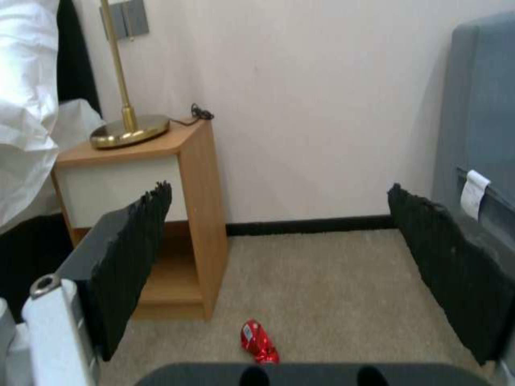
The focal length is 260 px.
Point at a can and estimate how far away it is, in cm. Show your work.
Position in the image: (259, 342)
Edges: (246, 351), (268, 338)
Apparent size = sqrt((268 - 246)^2 + (351 - 338)^2) = 26 px
Real size ≈ 7.1 cm
Depth = focal length * real size / apparent size = 260 * 7.1 / 26 = 71.0 cm
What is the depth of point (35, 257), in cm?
78.5
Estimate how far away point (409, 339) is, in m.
0.715
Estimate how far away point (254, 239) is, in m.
1.141
